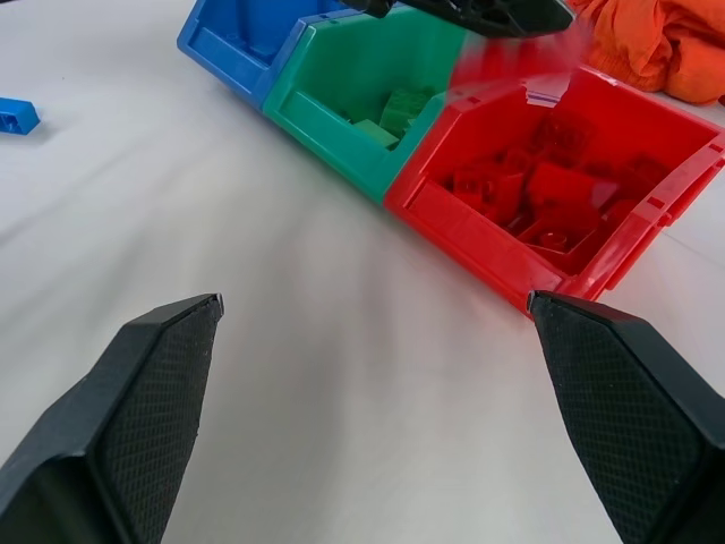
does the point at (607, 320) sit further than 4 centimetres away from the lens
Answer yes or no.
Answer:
Yes
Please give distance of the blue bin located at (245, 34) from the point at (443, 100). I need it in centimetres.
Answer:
It's about 22.1 centimetres.
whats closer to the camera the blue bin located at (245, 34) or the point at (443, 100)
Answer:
The point at (443, 100) is closer to the camera.
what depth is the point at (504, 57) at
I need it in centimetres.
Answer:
The point at (504, 57) sits about 18.4 centimetres away.
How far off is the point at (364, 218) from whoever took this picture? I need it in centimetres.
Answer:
Close to 28.4 centimetres.
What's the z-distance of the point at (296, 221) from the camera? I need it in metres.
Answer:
About 0.274 metres from the camera.
